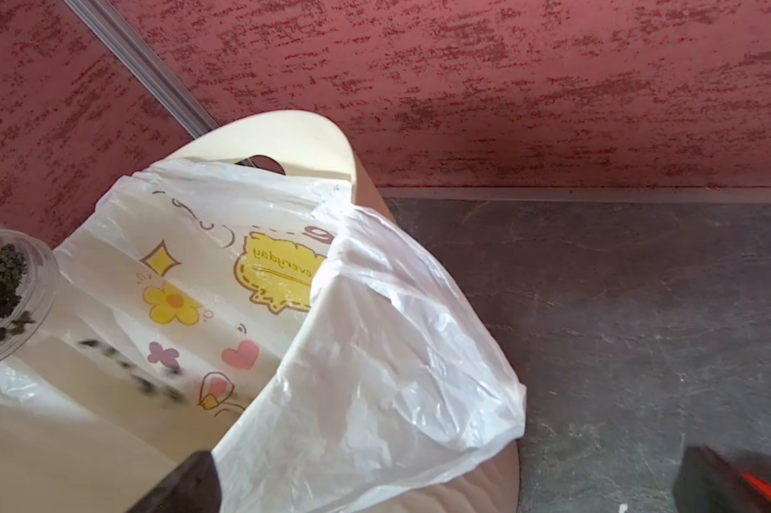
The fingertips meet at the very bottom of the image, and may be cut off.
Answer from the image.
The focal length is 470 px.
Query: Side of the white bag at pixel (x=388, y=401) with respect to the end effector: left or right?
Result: left
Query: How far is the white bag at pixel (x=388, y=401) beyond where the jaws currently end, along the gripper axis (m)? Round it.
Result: 0.07
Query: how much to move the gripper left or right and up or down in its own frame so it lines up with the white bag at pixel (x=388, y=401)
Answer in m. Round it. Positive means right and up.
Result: [-0.02, -0.06]
